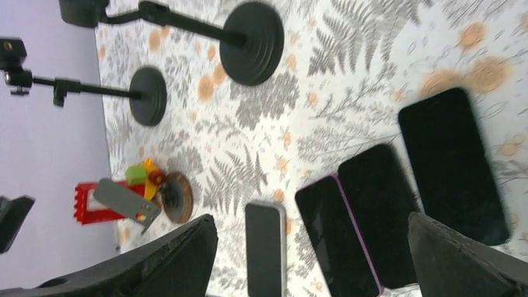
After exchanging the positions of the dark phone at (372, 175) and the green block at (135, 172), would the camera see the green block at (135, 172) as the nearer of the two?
yes
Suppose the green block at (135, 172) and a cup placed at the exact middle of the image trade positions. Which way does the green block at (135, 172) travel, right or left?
right
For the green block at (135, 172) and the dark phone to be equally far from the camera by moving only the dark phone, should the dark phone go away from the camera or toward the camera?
away from the camera
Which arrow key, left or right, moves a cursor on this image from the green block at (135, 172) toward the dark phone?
right
